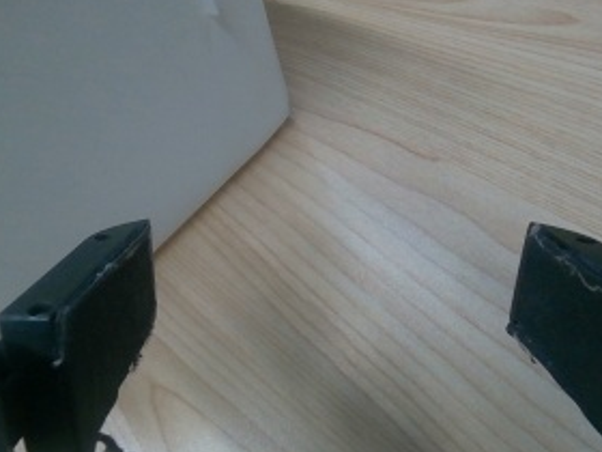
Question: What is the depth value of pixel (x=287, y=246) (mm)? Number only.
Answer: 173

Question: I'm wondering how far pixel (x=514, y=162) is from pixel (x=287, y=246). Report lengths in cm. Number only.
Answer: 8.8

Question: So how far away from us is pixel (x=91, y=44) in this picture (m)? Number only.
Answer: 0.124

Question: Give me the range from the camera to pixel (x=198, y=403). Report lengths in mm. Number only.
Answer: 148

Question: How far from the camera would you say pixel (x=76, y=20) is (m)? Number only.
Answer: 0.118

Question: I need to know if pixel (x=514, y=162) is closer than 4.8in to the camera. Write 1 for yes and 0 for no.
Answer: 0

